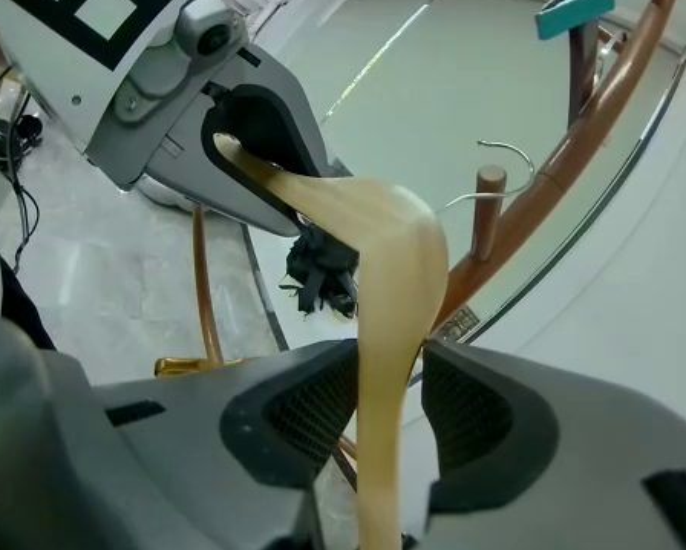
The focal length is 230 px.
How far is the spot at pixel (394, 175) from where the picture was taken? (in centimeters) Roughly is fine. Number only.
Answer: 115
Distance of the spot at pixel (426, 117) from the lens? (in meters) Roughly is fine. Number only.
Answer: 1.01
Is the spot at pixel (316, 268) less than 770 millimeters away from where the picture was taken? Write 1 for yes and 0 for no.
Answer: 0
